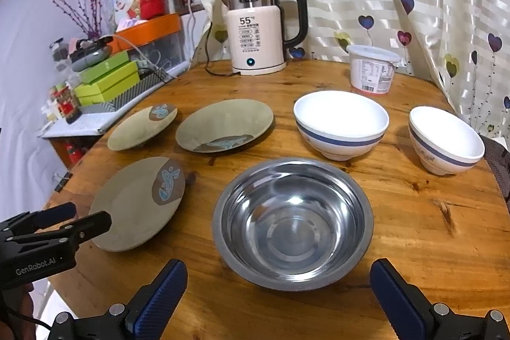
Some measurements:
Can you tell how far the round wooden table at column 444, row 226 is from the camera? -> 198 millimeters
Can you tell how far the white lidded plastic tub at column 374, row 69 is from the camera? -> 361 millimeters
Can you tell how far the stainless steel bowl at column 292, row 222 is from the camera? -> 216 millimeters
